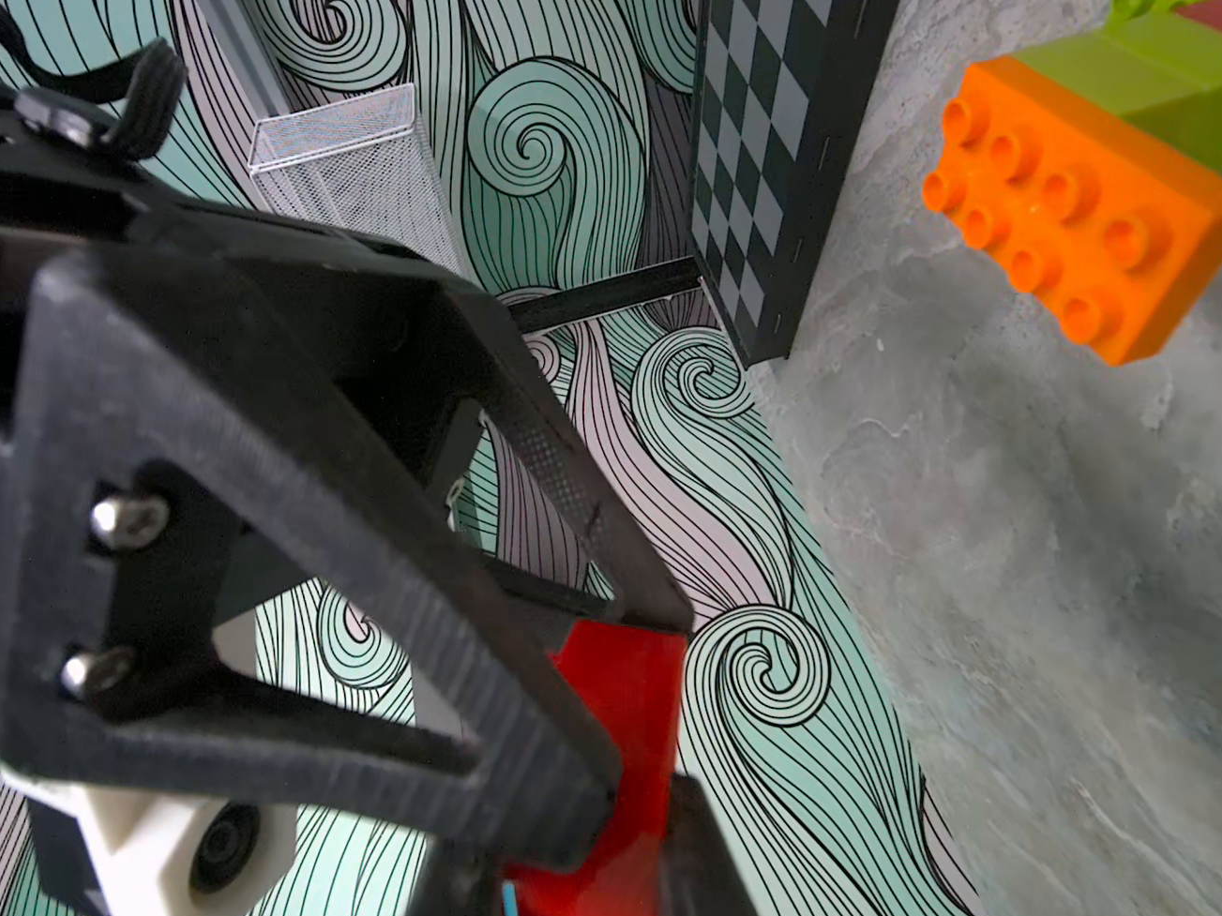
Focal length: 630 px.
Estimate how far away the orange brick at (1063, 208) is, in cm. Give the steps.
Physical span ≈ 6.0 cm
Edges: (946, 138), (1202, 290)
Span in the image = √((1202 - 946)² + (290 - 138)²) = 298 px
Depth = focal length × physical span / span in the image = 630 × 6.0 / 298 = 12.7 cm
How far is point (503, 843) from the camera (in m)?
0.069
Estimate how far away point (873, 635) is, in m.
0.556
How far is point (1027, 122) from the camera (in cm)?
13.3
